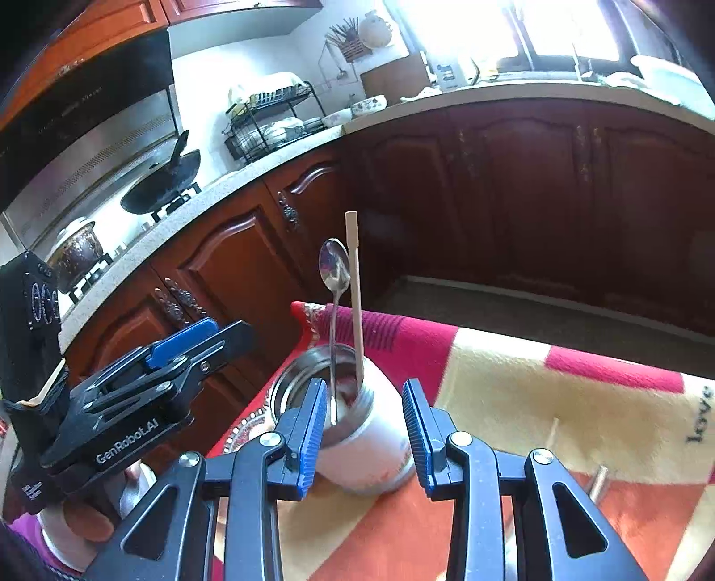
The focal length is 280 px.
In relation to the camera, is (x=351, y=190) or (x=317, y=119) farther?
(x=317, y=119)

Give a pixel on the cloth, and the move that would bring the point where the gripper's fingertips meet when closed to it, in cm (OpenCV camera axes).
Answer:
[536,393], offset (15.7, 3.1, 7.4)

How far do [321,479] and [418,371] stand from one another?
0.518 ft

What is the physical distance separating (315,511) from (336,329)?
0.754 feet

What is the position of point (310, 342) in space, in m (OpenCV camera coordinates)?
(-0.081, 0.040, 0.447)

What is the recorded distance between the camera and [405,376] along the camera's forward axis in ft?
0.960

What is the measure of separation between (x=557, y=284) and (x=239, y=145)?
4.797ft

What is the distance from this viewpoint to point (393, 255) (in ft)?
3.943

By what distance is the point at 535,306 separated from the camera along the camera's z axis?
89.0 cm

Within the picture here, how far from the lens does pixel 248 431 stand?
35.2 centimetres

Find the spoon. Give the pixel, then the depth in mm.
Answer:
[334,267], 208 mm

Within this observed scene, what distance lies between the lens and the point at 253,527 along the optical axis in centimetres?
4.6

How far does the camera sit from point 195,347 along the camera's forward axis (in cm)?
12.3

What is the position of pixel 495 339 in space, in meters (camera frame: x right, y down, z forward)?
(0.131, 0.021, 0.244)

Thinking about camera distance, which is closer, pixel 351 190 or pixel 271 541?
pixel 271 541

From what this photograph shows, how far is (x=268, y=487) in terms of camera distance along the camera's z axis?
64mm

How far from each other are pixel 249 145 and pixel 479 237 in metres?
1.101

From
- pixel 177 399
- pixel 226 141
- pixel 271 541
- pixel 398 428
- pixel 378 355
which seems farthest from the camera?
pixel 226 141

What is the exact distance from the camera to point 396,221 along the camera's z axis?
3.454 feet
